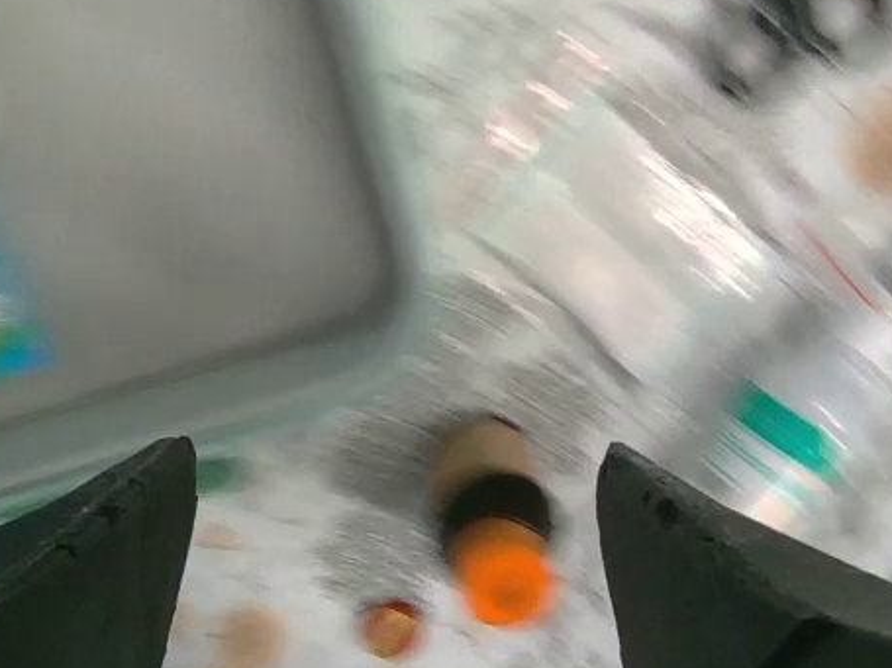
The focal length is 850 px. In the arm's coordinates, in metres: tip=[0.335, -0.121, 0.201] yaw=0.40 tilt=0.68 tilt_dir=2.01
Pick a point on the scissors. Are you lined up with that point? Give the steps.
Scissors: at (816, 8)
Where the gripper would land if it went straight down: (412, 311)
Gap right in the picture ≈ 0.145 m
Gap up in the picture ≈ 0.112 m
Picture right, in the arm's axes = (cos(yaw), sin(yaw)) = (cos(0.40), sin(0.40)) = (0.921, 0.389)
Picture up, in the arm's axes = (-sin(yaw), cos(yaw)) = (-0.389, 0.921)
Move = gap right × picture right + gap up × picture up = 0.145 × (0.921, 0.389) + 0.112 × (-0.389, 0.921) = (0.090, 0.160) m
Goal = tip + move = (0.335, -0.121) + (0.090, 0.160) = (0.425, 0.039) m
Length of the move = √(0.090² + 0.160²) = 0.184 m
Lined up (within 0.02 m)? 0.184 ≥ 0.02, so no
